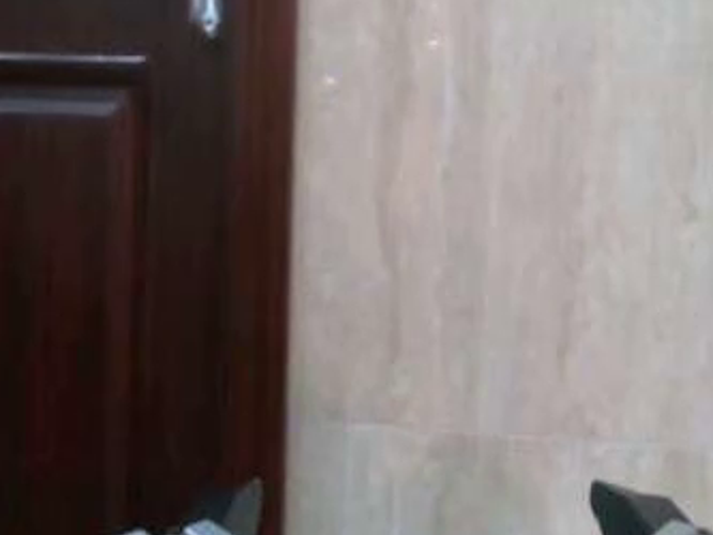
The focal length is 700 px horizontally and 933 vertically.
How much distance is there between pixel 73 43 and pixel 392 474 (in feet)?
1.605

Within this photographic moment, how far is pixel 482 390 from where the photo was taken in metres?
0.626

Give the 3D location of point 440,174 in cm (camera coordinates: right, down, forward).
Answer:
(7.8, -6.4, 62.7)

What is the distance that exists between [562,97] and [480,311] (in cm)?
16.2

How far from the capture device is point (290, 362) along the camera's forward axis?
2.114 ft

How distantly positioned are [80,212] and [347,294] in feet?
1.080

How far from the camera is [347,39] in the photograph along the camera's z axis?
0.634 meters

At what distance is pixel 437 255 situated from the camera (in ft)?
2.062

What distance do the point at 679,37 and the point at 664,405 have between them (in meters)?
0.248

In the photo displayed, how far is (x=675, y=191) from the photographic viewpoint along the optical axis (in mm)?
604

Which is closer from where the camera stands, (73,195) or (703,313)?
(703,313)

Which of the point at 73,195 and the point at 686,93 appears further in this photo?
the point at 73,195

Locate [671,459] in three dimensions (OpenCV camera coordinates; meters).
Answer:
(0.286, 0.130, 0.608)

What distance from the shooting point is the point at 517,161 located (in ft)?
2.031

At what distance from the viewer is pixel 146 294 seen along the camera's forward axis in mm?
766

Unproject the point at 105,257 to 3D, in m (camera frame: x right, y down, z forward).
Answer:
(-0.272, -0.008, 0.770)

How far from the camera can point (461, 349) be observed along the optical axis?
2.057 feet

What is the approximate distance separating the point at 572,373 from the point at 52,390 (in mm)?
559

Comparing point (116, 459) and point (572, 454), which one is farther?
point (116, 459)

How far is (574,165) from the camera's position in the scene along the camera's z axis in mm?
614

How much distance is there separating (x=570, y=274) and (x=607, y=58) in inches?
5.87
